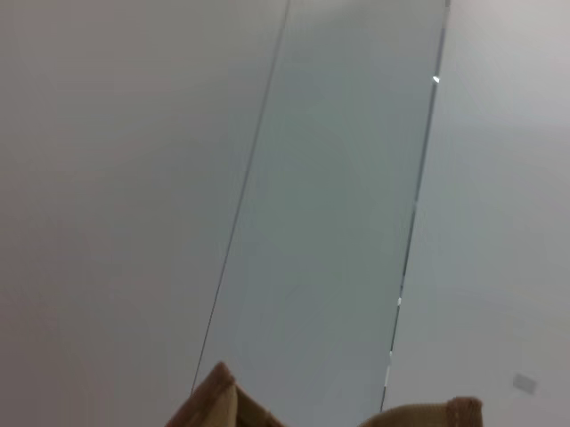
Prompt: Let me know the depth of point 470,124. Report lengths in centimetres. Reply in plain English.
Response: It's roughly 94.9 cm from the lens.

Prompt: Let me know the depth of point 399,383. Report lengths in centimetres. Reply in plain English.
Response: It's roughly 85.1 cm from the lens.

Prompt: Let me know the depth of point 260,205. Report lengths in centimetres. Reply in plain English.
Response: It's roughly 65.1 cm from the lens.

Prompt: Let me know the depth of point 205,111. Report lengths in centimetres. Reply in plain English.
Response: It's roughly 58.4 cm from the lens.

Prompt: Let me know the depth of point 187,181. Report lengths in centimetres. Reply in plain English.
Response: It's roughly 56.2 cm from the lens.

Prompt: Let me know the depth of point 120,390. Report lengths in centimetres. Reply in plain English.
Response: It's roughly 49.5 cm from the lens.

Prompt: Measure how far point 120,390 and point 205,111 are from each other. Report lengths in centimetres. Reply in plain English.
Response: It's about 29.2 cm.

